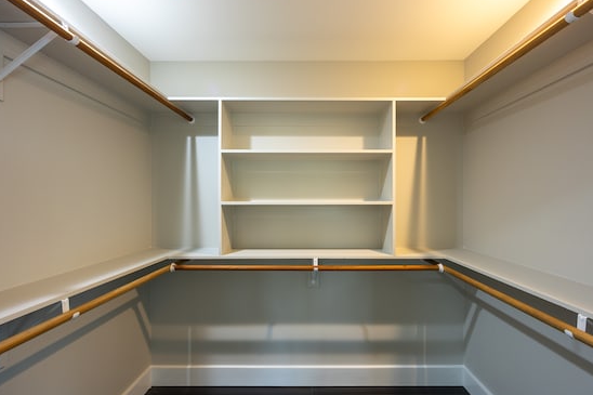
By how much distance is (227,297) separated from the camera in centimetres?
213

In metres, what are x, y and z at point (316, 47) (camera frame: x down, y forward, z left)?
(-1.04, 1.87, -0.15)

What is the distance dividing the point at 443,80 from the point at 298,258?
173cm

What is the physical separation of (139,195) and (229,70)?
114 centimetres

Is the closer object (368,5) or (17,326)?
(17,326)

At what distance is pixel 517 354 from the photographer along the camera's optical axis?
150 cm

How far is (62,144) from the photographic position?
1.41 m

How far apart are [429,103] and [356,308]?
1592mm

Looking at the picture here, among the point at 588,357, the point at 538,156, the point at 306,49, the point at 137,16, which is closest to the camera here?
the point at 588,357

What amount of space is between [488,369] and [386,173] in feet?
4.92

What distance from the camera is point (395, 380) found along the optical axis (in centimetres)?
204

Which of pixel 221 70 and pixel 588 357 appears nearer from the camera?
pixel 588 357

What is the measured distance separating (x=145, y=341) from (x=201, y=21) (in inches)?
89.2

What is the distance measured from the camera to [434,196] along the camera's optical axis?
2048mm

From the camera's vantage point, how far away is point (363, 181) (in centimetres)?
204

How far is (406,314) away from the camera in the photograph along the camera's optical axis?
2059 mm

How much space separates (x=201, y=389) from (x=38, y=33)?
92.9 inches

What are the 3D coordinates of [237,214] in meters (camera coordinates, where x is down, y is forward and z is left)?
(0.14, 2.07, 0.44)

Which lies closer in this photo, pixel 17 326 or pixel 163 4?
pixel 17 326

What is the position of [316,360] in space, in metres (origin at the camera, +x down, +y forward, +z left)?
(1.29, 2.09, -0.17)

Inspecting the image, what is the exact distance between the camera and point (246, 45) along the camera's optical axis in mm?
1884

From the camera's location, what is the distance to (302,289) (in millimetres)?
2096

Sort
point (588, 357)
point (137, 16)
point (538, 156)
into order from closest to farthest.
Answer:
point (588, 357) < point (538, 156) < point (137, 16)
